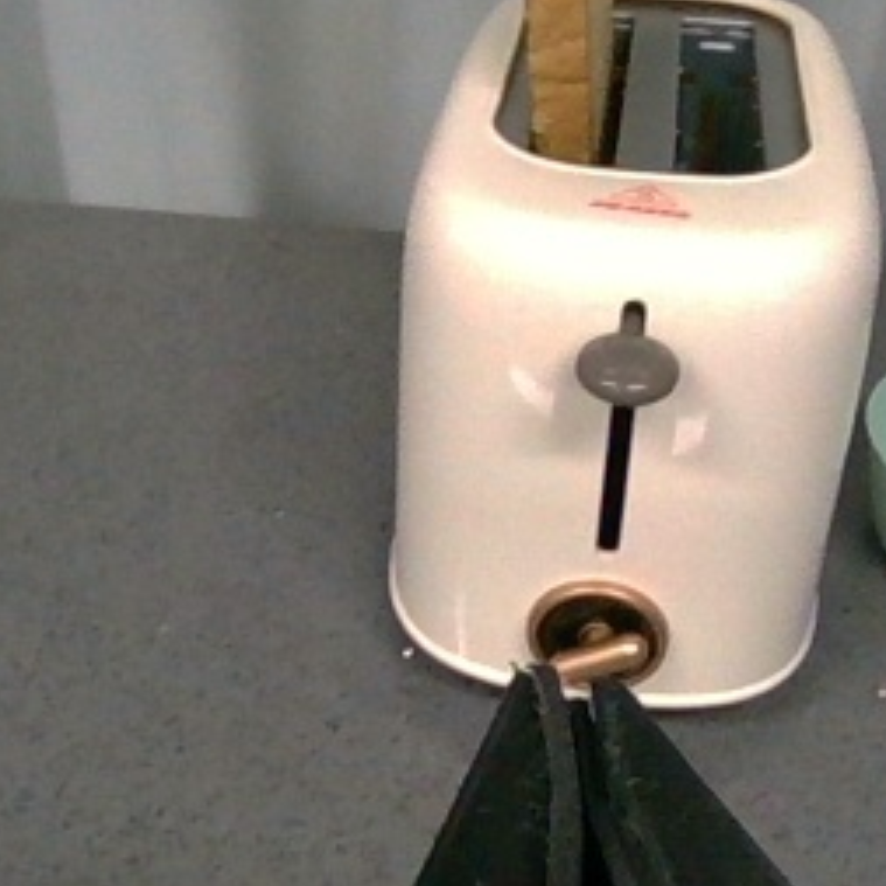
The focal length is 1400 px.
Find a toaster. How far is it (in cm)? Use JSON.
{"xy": [639, 323], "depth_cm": 32.9}
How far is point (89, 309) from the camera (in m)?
0.636
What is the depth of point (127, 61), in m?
0.670
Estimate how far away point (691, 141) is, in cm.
44.4
